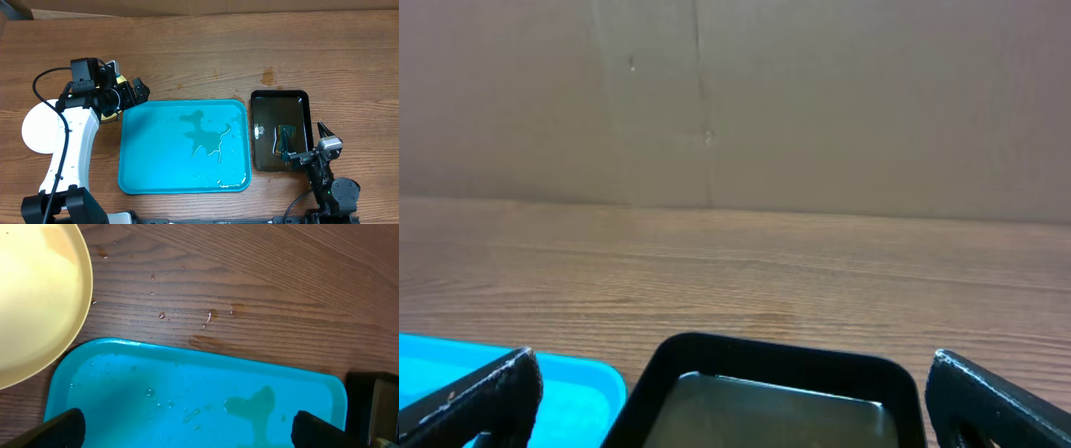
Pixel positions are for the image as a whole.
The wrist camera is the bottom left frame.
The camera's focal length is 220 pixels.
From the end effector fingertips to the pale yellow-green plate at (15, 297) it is 18.2 cm.
